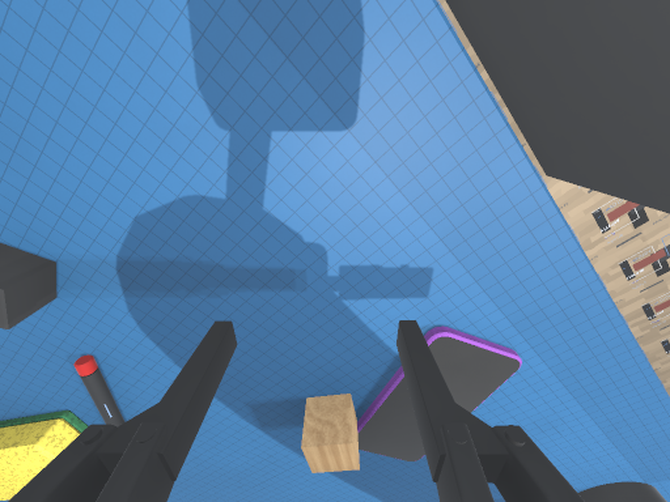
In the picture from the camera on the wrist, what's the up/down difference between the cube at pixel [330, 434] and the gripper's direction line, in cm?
According to the wrist camera, the cube at pixel [330, 434] sits relative to the claw's center line at 10.7 cm down.
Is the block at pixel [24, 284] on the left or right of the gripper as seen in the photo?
To bring the tool in line with the block at pixel [24, 284], nudge it left.
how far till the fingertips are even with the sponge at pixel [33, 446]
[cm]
Ignoring sideways offset, the sponge at pixel [33, 446] is ahead of the fingertips along the tool axis by 2.1 cm.
